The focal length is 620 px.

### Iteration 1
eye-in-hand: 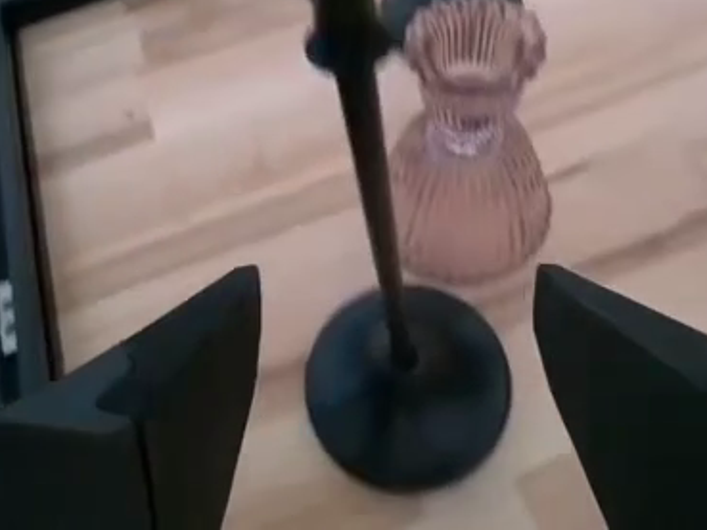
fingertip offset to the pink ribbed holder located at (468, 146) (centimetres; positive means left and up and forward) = [-2.9, 0.1, 9.6]

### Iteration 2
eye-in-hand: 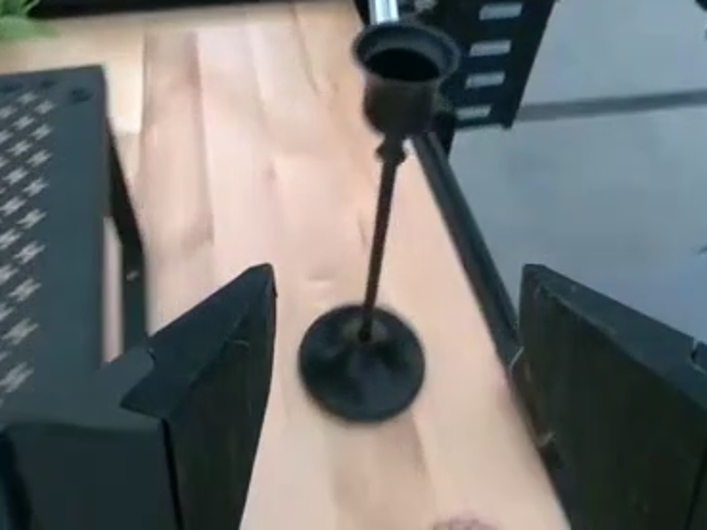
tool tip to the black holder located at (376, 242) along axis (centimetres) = 13.5

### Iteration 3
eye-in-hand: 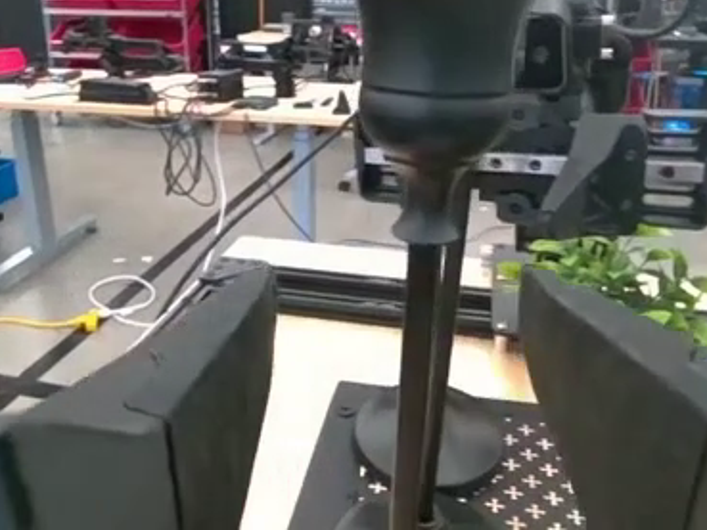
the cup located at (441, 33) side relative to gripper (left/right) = right

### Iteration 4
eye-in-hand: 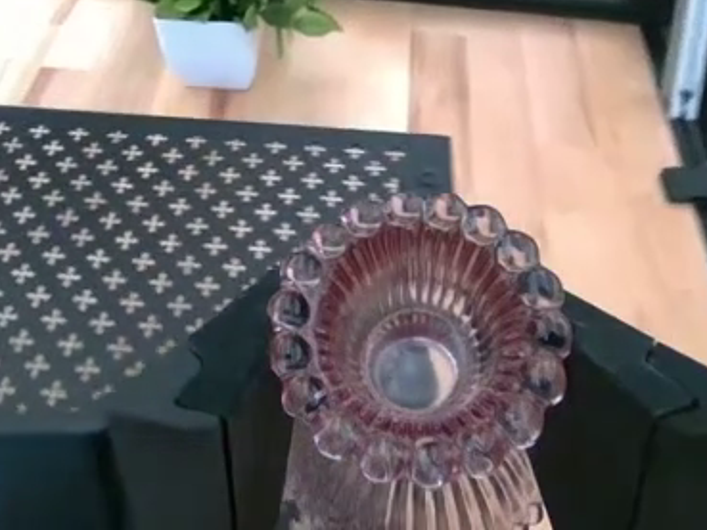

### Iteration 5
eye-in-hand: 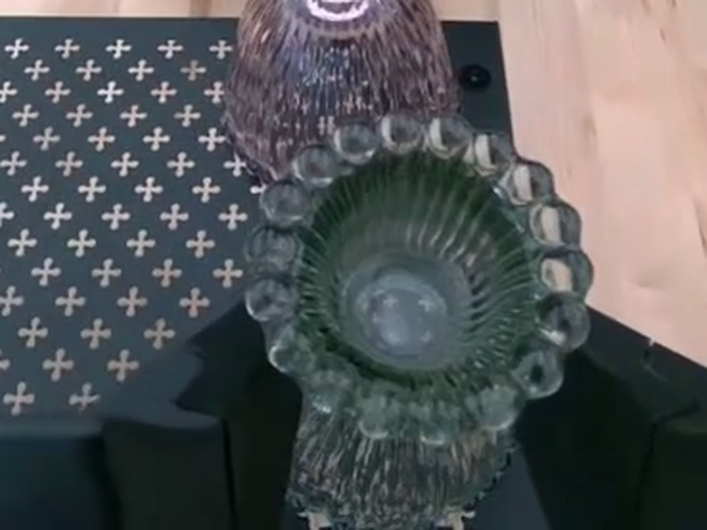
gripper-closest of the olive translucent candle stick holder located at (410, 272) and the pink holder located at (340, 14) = olive translucent candle stick holder
